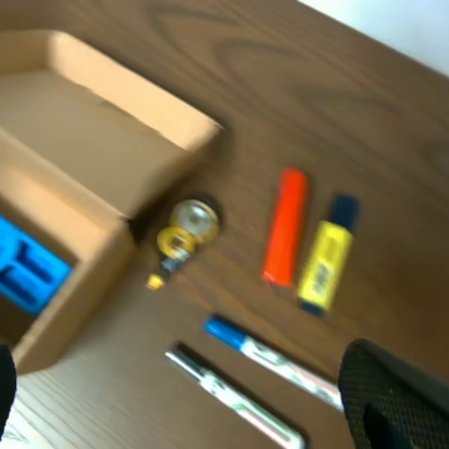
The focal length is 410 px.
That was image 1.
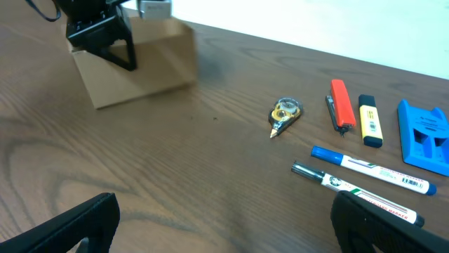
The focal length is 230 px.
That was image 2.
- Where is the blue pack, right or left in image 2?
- Right
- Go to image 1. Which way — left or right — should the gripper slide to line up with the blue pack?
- Left
